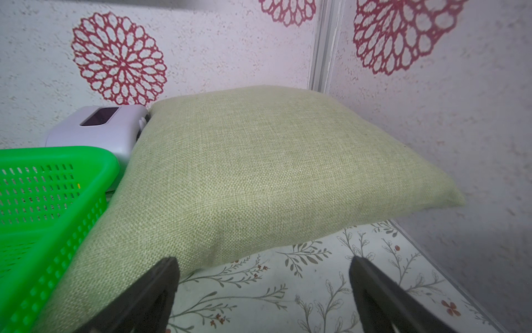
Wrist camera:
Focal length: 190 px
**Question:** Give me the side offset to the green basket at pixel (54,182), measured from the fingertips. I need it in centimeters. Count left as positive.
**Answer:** +26.2

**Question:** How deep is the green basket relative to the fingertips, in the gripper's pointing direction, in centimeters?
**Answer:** 13.1

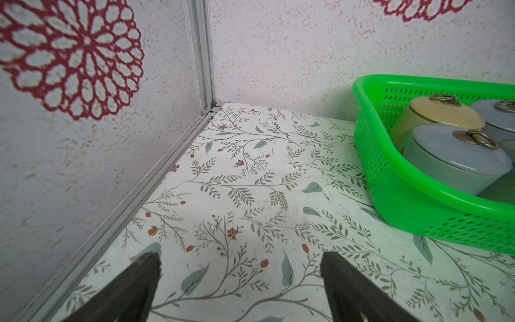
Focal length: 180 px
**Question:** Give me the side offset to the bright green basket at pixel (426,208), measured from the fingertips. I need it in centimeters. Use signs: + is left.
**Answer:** -17.5

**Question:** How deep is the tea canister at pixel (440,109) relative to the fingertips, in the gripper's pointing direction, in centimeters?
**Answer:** 16.5

